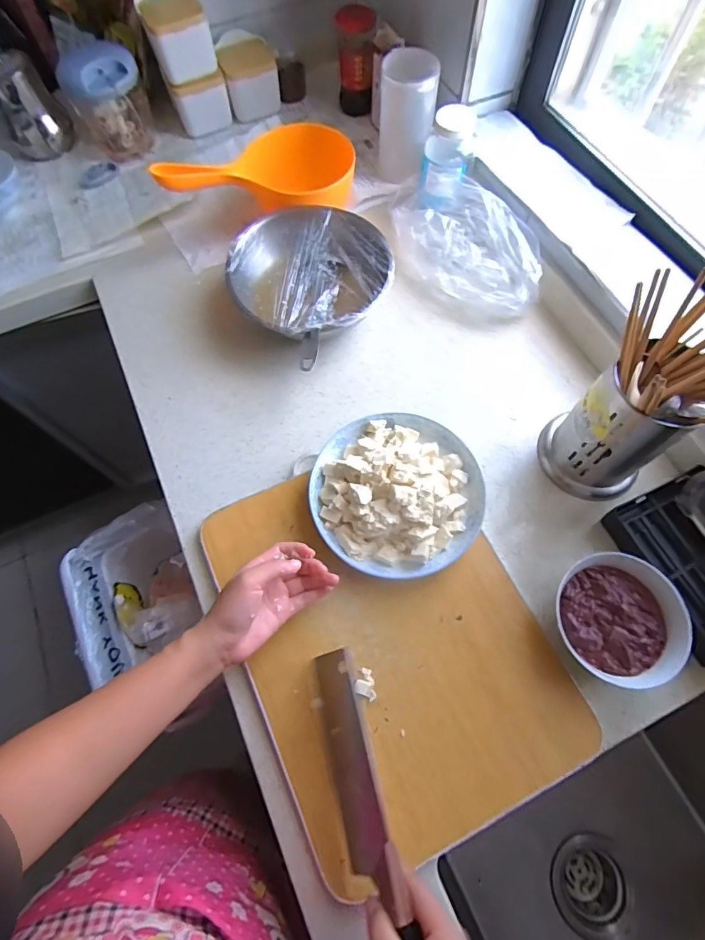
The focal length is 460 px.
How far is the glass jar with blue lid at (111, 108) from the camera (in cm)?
76.9
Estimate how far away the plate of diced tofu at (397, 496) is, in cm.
51.5
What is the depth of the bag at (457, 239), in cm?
65.2
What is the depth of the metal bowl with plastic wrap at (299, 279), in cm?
64.3
